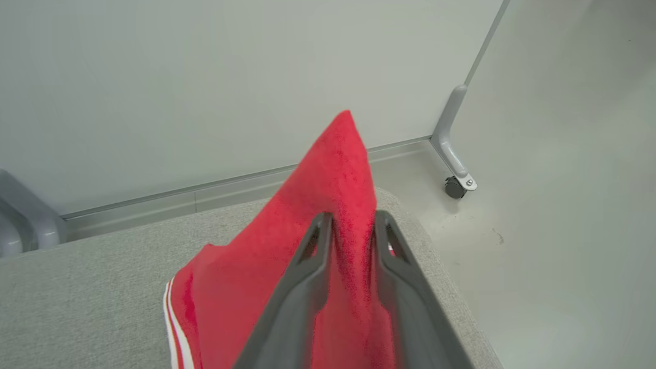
**Has the surface at (153,111) got more than 40 inches of space between it and the camera?**
no

**Please determine whether the surface at (275,113) is closer to the camera than the surface at (56,110).**
no

**Find the depth of the surface at (398,107). Report lengths in inches. Roughly is fine.**
28

**What's the range from the camera to the surface at (148,42)? Report lengths in inches. Roughly is fine.**
18

**What is the distance between the camera and the surface at (18,164)? Report lengths in inches. Roughly is fine.**
20

**Range to the surface at (294,142)? Report lengths in inches. Roughly is fine.**
28

**Can you estimate how far the surface at (275,113) is from the surface at (153,111)? Report lengths in inches. Roughly is fine.**
9

